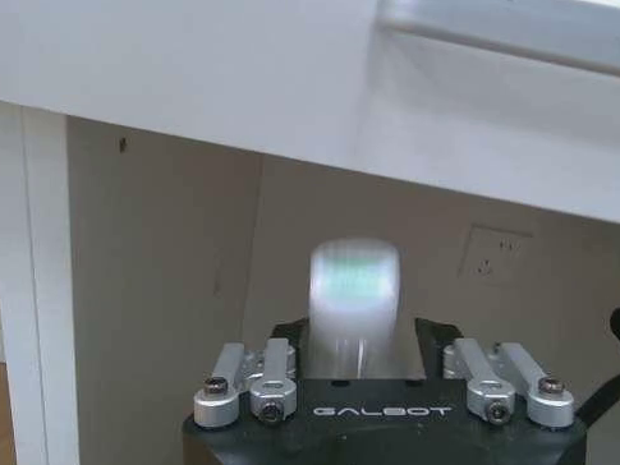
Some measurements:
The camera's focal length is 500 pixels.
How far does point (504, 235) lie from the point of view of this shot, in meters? About 0.667 m
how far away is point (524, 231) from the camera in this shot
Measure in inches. About 26.1 in
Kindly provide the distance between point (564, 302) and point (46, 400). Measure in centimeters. About 64.6 cm
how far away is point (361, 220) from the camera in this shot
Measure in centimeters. About 68.8 cm
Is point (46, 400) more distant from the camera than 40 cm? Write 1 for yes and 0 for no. 0
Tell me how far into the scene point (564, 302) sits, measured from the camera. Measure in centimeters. About 68.9 cm
